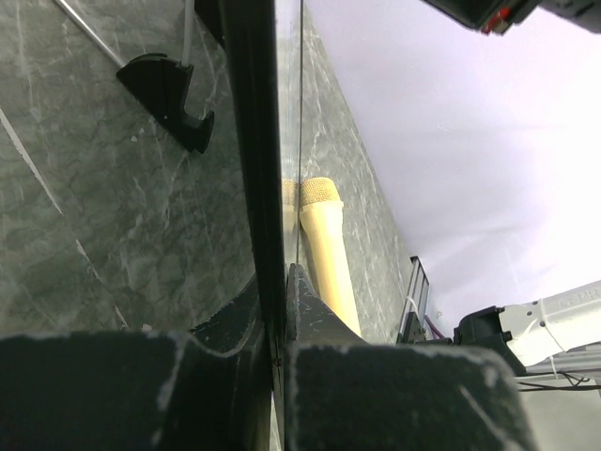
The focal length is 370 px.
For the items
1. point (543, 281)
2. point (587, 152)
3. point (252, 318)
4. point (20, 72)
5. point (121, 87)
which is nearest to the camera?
point (252, 318)

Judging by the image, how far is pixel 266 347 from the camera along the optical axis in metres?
0.079

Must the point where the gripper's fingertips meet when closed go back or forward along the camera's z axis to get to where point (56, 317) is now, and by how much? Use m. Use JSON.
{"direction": "forward", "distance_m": 0.020}

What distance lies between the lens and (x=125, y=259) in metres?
0.208

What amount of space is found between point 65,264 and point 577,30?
2.487 ft

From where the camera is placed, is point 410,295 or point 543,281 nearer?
point 410,295

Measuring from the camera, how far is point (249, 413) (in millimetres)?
63

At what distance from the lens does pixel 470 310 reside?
813 millimetres

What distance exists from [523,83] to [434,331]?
487 mm

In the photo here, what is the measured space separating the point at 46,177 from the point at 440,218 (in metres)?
0.709

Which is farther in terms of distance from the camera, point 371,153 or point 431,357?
point 371,153

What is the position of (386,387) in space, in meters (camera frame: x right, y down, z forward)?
(0.007, 0.014, 0.031)

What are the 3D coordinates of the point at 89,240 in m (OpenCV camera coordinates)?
(-0.111, 0.006, 0.193)

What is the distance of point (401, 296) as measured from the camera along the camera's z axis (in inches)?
24.85

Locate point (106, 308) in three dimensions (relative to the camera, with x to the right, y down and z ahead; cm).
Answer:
(-10.0, 4.2, 19.0)

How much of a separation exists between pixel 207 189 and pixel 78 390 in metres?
0.263

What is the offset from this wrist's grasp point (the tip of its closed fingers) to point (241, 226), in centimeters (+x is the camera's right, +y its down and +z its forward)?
(-4.2, -1.9, 16.0)

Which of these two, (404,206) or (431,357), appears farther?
(404,206)

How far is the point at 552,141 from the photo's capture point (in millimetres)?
639

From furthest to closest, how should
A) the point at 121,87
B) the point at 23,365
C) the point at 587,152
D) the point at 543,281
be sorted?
the point at 543,281 > the point at 587,152 > the point at 121,87 > the point at 23,365

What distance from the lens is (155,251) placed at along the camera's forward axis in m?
0.227

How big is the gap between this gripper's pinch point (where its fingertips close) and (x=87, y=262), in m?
0.111

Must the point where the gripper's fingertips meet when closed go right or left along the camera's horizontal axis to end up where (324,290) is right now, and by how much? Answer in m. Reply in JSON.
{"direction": "right", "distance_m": 0.031}

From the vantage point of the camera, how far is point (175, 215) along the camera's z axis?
250 mm

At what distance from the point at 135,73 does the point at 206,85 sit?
0.092 meters

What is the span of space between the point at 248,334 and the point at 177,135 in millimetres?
222

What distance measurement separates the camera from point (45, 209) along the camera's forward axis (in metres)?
0.178
